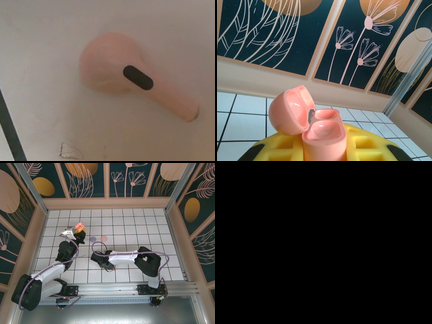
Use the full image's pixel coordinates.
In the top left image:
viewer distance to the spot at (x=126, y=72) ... 0.071m.
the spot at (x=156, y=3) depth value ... 0.080m.
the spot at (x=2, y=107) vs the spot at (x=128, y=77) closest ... The spot at (x=128, y=77).
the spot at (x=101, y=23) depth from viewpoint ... 0.084m.
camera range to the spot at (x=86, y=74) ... 0.079m.
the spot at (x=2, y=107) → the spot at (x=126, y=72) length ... 0.043m.
